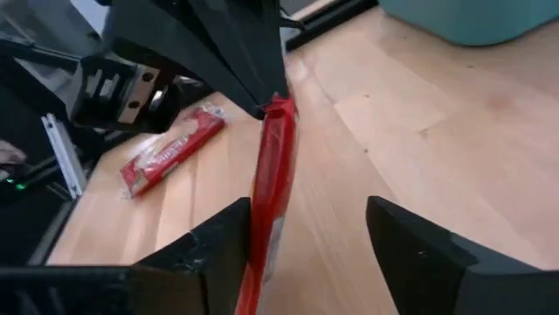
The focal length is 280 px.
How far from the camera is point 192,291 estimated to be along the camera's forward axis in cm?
5.3

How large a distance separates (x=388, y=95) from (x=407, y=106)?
3.0 cm

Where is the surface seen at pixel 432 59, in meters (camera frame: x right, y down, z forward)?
(0.167, -0.110, 0.308)

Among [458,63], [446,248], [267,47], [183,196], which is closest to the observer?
[446,248]

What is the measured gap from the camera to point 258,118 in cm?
9.9

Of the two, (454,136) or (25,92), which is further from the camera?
(25,92)

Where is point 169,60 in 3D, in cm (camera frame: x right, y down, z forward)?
(-5.3, -4.6, 13.3)

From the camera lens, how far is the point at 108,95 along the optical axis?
0.15 metres

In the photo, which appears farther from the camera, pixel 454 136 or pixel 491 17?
pixel 491 17

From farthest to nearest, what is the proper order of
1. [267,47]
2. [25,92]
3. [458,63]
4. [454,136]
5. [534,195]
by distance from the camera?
1. [25,92]
2. [458,63]
3. [454,136]
4. [534,195]
5. [267,47]

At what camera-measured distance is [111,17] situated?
11.4 cm

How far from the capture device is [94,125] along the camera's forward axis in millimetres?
156

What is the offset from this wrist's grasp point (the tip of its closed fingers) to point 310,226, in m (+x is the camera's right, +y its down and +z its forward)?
(0.013, 0.036, 0.122)

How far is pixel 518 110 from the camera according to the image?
0.22 meters

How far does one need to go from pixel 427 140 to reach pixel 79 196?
516 mm

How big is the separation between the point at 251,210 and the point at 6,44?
52.6 cm

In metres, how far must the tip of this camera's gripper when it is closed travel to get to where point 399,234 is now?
0.04

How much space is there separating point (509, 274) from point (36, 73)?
23.80 inches

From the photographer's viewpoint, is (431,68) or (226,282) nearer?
(226,282)

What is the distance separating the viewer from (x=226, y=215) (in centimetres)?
8.5

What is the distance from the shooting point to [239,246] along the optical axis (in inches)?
3.35

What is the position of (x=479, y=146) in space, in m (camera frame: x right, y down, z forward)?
(0.151, -0.009, 0.213)

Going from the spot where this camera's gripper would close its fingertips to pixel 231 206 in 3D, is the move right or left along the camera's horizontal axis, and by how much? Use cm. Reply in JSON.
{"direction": "left", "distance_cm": 2.7}

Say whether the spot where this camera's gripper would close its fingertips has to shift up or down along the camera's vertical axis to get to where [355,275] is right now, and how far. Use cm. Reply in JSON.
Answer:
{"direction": "down", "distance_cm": 6.0}

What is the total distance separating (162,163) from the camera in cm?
38.0

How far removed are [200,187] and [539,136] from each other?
1.026ft

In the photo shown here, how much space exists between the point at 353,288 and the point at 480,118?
0.565 feet
